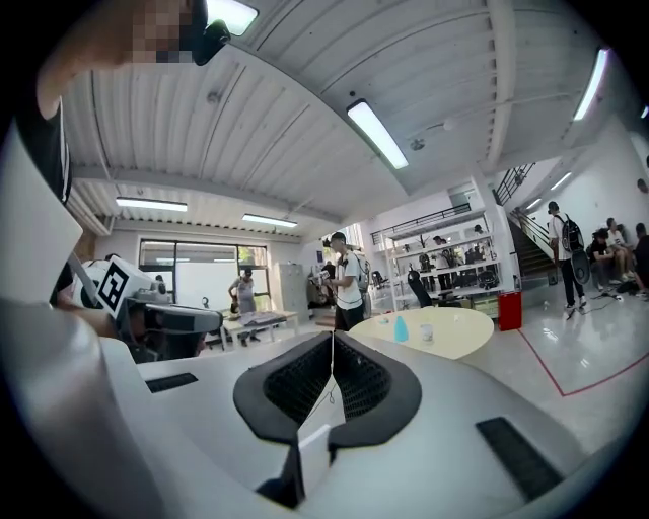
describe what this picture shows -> A fisheye view past a black gripper into a bright workshop-like room with a round pale table, shelving, a staircase and several people standing or sitting around.
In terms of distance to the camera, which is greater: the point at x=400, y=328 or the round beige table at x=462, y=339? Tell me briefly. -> Farther: the point at x=400, y=328
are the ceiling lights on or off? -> on
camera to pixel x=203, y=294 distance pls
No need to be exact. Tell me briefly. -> 3.4 m from the camera.
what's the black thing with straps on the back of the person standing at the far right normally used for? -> carrying belongings
